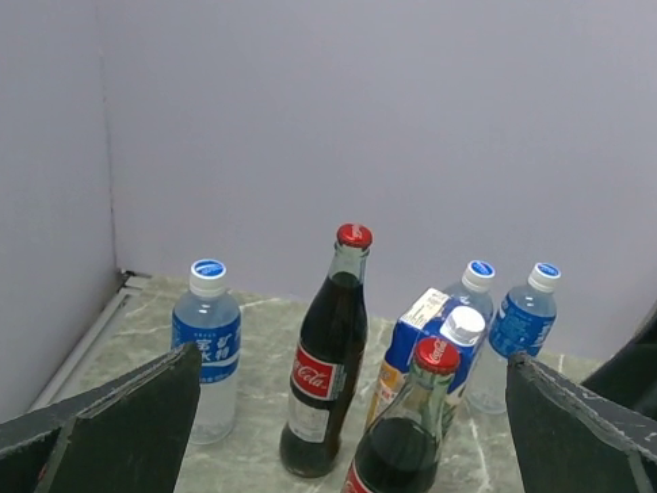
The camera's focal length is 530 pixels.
The Coca-Cola bottle at (x=328, y=356) is approximately 57 mm in width.
The distance from the camera to the Coca-Cola bottle at (x=328, y=356) comes out to 454 mm.
